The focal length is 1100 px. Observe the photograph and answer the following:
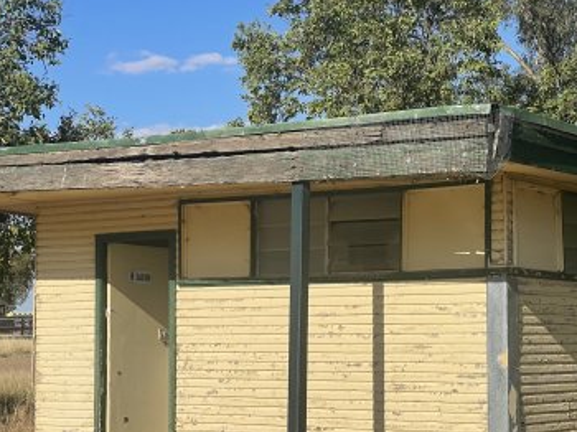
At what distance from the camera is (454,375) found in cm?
999

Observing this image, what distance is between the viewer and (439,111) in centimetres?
868

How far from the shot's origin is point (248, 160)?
31.5ft

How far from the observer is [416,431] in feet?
33.2

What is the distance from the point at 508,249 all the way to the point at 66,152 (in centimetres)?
428

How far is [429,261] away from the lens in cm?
1028

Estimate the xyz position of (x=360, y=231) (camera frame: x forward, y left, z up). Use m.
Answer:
(10.76, -0.70, -0.15)

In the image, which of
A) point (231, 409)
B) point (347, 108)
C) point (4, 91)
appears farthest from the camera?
point (347, 108)

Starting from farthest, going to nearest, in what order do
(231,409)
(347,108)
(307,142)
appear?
(347,108)
(231,409)
(307,142)

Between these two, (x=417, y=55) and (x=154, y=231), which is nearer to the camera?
(x=154, y=231)

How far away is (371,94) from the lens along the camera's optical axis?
22579 millimetres

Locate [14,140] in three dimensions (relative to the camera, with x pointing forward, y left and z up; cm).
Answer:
(1876, 458, 125)

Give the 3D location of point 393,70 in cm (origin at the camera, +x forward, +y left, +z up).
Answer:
(2200, -209, 291)

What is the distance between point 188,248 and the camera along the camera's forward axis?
1174 centimetres

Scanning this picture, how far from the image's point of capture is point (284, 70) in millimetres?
27889

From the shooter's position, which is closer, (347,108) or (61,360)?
(61,360)

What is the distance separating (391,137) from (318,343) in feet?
8.71

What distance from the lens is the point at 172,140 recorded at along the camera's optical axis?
10.2 m

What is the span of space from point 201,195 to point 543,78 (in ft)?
47.0

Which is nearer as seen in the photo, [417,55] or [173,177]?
[173,177]

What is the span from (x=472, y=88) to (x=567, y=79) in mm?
2546

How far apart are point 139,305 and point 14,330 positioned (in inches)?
2090

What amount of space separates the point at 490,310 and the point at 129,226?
4.32 metres
